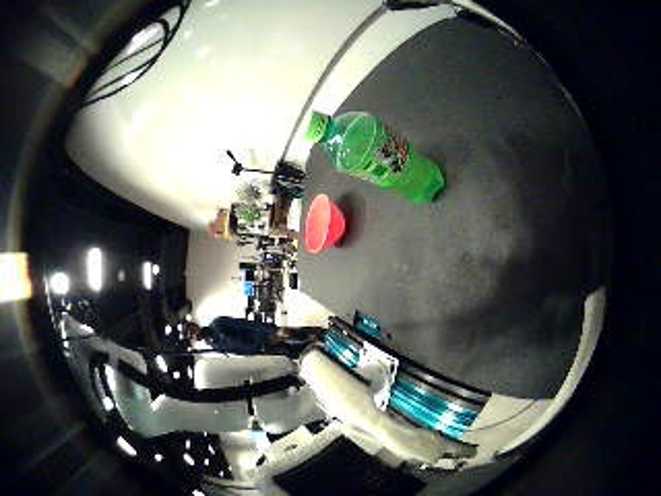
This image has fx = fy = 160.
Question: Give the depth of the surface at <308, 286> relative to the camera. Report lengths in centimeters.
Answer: ~68.9 cm.

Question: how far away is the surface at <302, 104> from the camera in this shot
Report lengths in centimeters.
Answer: ~64.0 cm.

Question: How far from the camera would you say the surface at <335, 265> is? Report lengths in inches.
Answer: ~19.8 in.

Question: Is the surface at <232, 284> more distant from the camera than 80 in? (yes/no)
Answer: Yes.

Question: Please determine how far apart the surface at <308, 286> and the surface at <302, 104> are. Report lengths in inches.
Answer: ~36.1 in.

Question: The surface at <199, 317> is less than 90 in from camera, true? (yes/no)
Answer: No.

